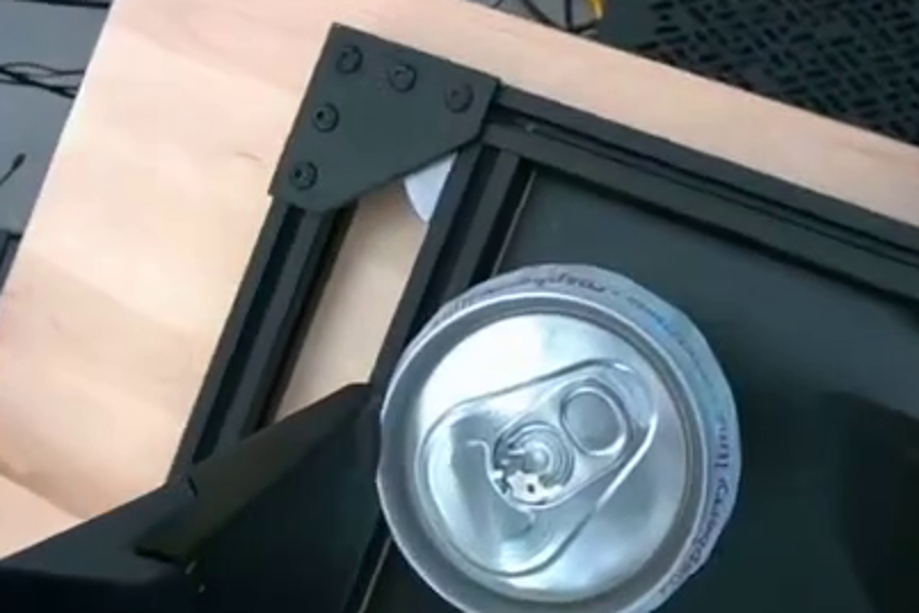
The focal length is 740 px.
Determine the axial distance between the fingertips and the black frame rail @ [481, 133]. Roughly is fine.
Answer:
0.14 m.
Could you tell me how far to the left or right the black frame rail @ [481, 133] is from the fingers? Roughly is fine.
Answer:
Left by 0.03 m.
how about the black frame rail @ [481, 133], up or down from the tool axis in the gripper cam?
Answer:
Up.
